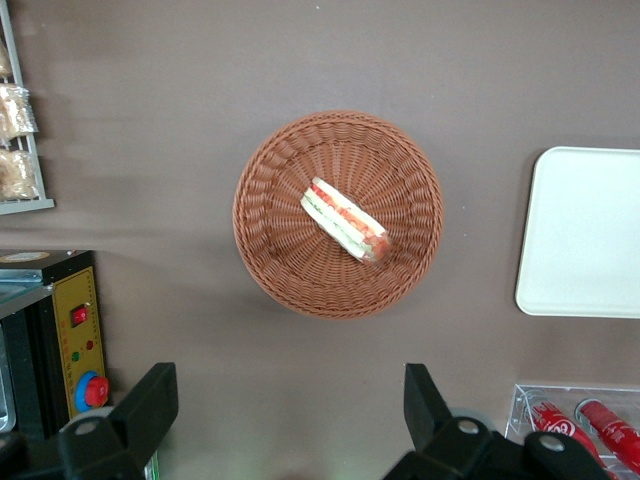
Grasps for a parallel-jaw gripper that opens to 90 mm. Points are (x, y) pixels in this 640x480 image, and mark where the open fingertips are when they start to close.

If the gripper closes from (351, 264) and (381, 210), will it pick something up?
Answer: Yes

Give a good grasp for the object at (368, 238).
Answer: [[348, 264], [378, 207]]

